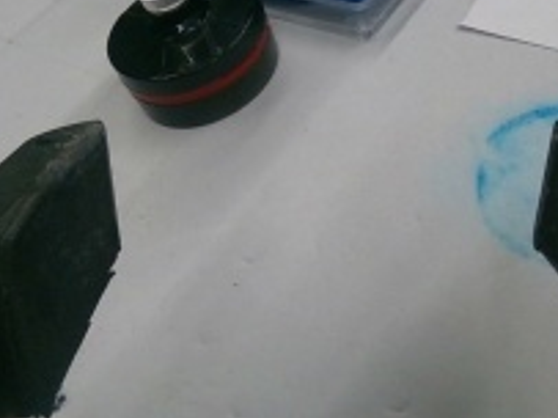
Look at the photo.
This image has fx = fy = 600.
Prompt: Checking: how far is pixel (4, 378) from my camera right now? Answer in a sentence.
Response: The depth is 7.5 centimeters.

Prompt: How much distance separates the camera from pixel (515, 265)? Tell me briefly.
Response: About 13.4 centimeters.

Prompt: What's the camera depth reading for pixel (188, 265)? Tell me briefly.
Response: Maybe 16.4 centimeters.

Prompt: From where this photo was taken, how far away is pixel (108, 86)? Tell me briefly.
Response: Around 22.3 centimeters.

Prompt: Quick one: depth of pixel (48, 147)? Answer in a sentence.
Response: Pixel (48, 147) sits about 9.5 centimeters away.

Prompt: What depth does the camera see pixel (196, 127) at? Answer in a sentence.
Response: Its depth is about 19.4 centimeters.

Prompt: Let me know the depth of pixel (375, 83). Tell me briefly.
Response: Roughly 18.0 centimeters from the viewpoint.

